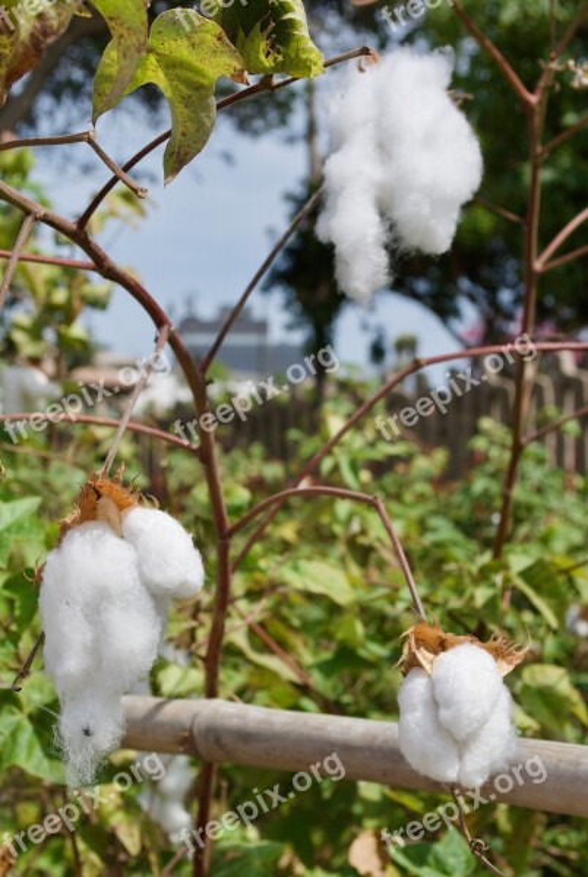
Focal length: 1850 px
The distance between the lens and the thin twig at (221, 104) is 728 mm.
Measured from the camera, pixel (243, 753) is 888 mm away.
Taking depth into account, the green leaf at (179, 79) and the thin twig at (221, 104) are 47 mm apart.
The distance between the camera and the green leaf at (179, 79) comes out to 683 mm.
The camera sees the dry brown husk at (443, 642) at a depth of 710 mm.
The open cotton pod at (107, 613) appears at a camera distance of 655 mm.
From where the picture was taken, pixel (443, 680) is about 692 mm away.
